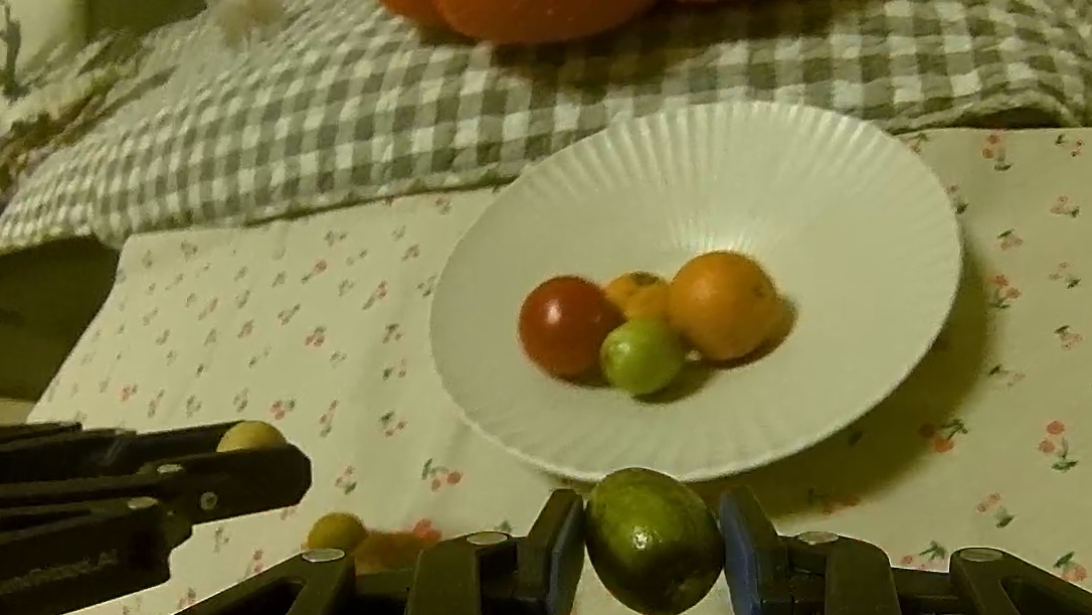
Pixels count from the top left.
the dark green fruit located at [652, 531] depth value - 12.4cm.
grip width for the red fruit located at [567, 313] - 3.4cm.
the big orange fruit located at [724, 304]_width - 4.1cm.
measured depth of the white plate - 31.1cm.
